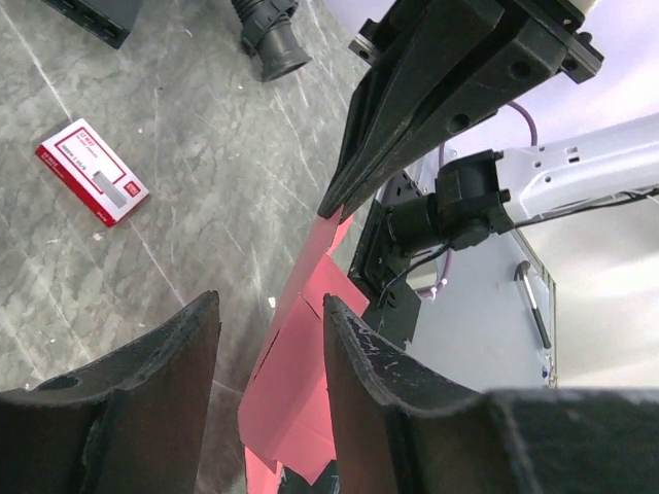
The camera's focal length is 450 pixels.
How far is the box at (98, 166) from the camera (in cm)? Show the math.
Actual span ≈ 4.0 cm
Edge pixels: (73, 191), (114, 151)
Span in the image = √((114 − 73)² + (191 − 151)²) = 57 px
Depth = focal length × actual span / span in the image = 450 × 4.0 / 57 = 31.6 cm
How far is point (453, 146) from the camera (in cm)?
77.0
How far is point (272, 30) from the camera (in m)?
0.433
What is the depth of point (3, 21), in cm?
30.2
